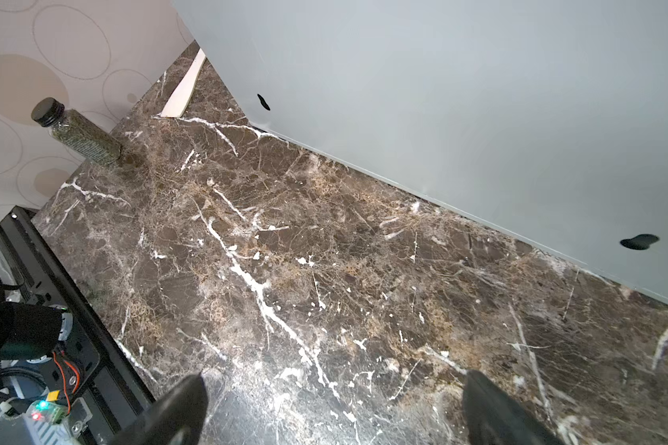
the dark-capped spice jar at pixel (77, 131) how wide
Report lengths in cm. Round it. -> 5
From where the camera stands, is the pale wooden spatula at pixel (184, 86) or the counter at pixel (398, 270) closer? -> counter
